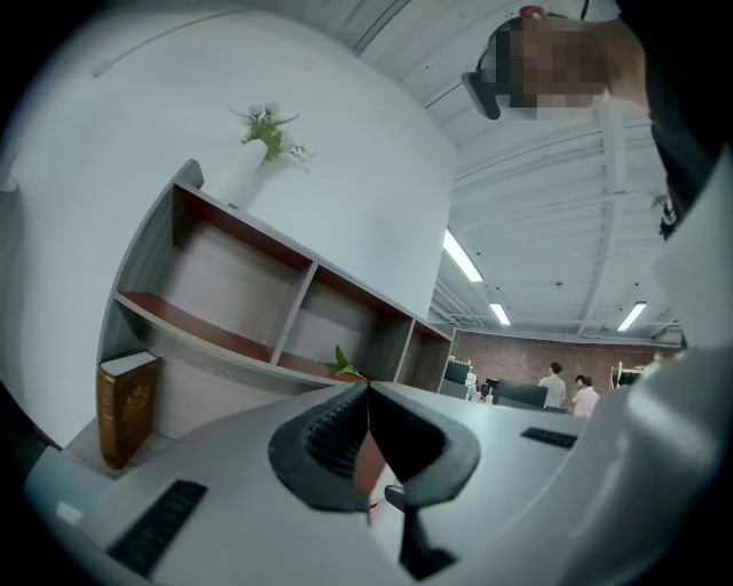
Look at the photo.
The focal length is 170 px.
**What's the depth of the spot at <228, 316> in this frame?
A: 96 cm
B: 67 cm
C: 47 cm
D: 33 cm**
D

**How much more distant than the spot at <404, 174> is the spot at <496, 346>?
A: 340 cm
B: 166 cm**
A

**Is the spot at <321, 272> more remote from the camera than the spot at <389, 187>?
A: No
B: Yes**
A

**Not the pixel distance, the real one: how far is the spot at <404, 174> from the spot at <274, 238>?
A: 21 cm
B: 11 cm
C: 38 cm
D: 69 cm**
D

